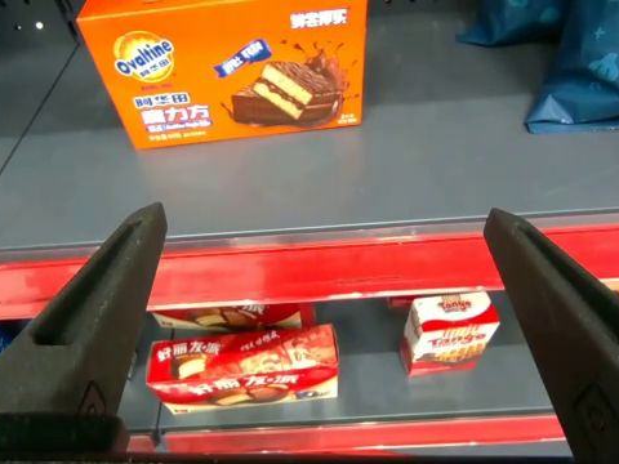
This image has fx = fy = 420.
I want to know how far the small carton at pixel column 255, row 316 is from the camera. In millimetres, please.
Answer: 621 millimetres
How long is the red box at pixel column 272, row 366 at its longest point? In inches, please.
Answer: 9.4 inches
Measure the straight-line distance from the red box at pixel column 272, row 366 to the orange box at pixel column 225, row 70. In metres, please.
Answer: 0.369 metres
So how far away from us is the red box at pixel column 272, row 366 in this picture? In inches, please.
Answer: 20.7 inches
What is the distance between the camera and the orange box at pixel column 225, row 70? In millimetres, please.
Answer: 282 millimetres
